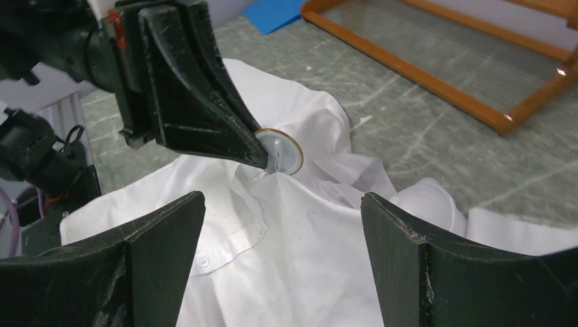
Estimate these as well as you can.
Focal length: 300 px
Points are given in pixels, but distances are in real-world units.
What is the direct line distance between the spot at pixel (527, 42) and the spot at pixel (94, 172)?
767 millimetres.

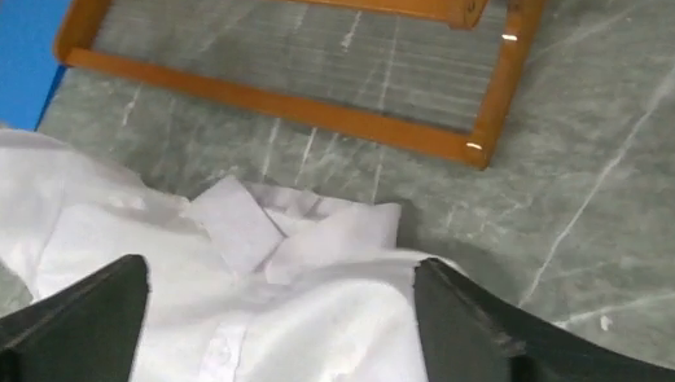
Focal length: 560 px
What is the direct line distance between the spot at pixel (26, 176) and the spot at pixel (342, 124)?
268 millimetres.

